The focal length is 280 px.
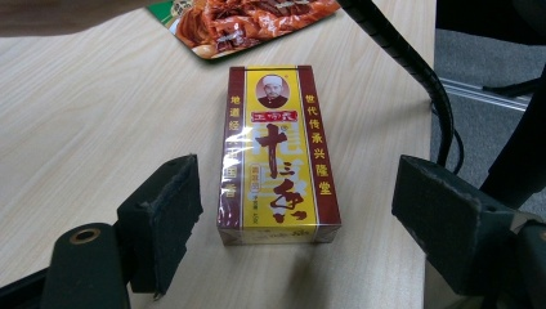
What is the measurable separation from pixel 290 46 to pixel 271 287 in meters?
0.201

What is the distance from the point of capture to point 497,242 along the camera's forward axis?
6.5 cm

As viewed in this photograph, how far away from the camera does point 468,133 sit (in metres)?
1.083

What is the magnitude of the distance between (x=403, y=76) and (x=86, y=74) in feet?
0.857

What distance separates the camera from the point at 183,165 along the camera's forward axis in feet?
0.283

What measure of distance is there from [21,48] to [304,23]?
255 millimetres

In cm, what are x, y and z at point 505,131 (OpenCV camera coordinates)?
(91.3, -9.0, 108.9)

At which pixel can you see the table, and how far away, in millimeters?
(97,116), 200 millimeters

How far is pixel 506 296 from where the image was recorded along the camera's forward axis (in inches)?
2.51

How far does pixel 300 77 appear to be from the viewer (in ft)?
0.628

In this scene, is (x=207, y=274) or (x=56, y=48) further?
(x=56, y=48)

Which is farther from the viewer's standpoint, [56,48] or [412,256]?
[56,48]

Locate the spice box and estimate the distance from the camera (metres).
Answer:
(280, 155), 0.153 metres

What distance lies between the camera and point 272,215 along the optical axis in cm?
13.2

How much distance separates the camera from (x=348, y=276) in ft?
0.461

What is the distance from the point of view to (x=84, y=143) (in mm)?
185

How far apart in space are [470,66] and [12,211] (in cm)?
166.2

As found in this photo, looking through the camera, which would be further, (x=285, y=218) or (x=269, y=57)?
(x=269, y=57)

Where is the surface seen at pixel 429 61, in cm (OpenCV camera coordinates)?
(13.8, -8.3, 24.6)
